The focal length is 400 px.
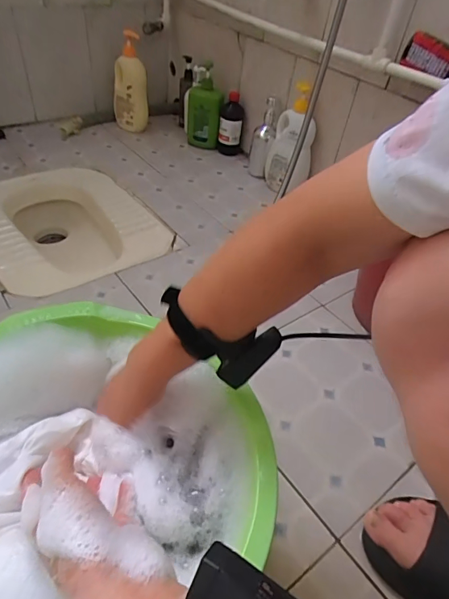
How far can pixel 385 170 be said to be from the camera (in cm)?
23.1

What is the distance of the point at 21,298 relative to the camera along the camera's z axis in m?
0.749

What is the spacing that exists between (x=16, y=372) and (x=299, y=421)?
0.393 meters

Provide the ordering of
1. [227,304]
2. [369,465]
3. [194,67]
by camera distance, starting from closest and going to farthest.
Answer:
[227,304], [369,465], [194,67]

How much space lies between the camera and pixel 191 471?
40.3 centimetres

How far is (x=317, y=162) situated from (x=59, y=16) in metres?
0.825

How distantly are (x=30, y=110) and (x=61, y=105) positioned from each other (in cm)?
9.6

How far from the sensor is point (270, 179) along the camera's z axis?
3.676 ft

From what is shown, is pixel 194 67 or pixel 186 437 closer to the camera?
pixel 186 437

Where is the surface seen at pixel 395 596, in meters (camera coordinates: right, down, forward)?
(0.194, 0.336, 0.459)

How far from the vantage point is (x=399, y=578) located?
0.468m

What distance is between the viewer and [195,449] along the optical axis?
1.379 feet

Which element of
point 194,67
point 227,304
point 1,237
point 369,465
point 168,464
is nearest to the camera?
point 227,304

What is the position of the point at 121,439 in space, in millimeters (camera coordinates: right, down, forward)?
(-106, 144, 417)

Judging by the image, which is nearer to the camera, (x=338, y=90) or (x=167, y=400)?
(x=167, y=400)

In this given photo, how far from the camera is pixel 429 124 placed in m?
0.209

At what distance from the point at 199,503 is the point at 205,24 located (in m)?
1.263

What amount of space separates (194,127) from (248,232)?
1030 mm

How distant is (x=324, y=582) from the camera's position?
1.518 feet

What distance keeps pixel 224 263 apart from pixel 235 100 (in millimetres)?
988

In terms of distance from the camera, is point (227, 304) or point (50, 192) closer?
point (227, 304)

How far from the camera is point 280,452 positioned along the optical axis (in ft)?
1.853

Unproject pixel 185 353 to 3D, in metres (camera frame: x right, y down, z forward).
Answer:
(-0.036, 0.050, 0.373)
